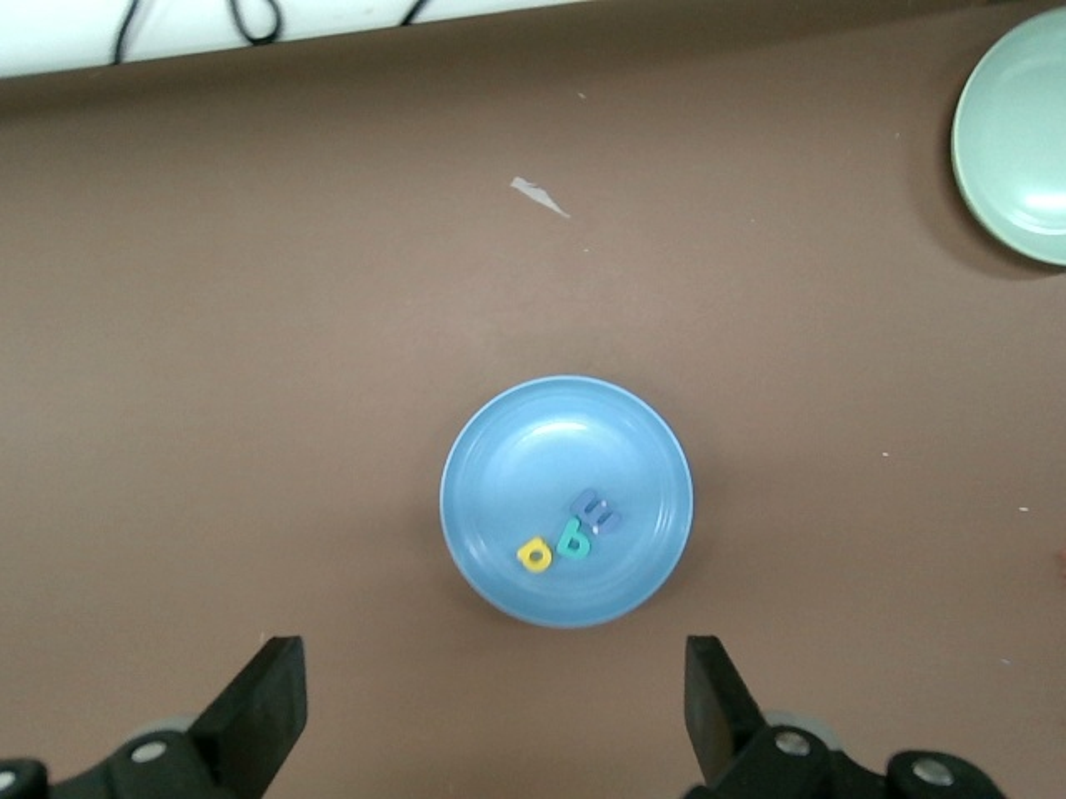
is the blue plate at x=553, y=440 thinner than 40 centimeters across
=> Yes
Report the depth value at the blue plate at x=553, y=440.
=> 523 millimeters
